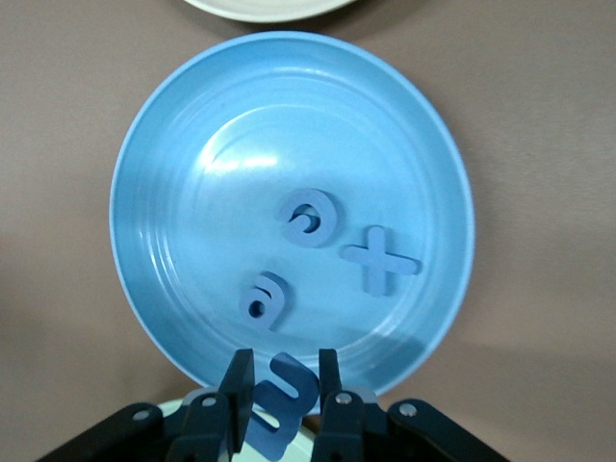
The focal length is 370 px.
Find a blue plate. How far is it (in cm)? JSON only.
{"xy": [270, 115], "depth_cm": 20.2}
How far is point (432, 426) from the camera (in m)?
0.100
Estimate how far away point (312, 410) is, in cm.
14.5
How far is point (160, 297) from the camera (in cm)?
22.4
